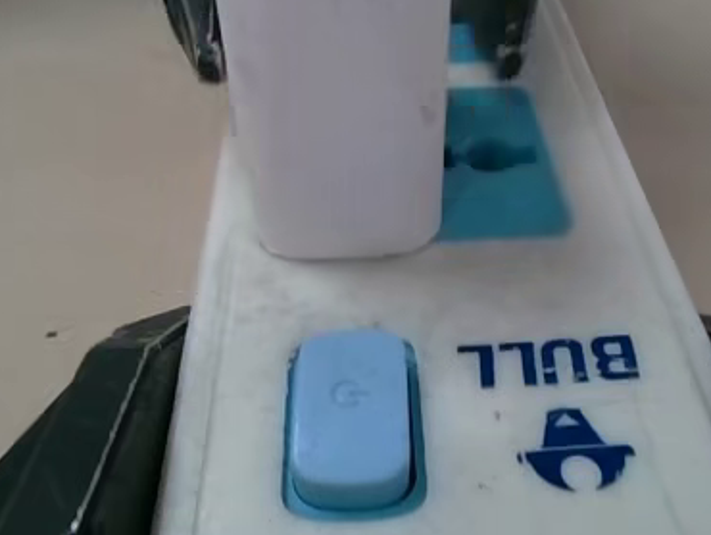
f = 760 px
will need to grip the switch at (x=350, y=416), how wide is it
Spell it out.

twelve millimetres

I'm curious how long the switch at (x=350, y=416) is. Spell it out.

eighteen millimetres

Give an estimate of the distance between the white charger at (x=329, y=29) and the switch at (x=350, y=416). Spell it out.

thirty-six millimetres

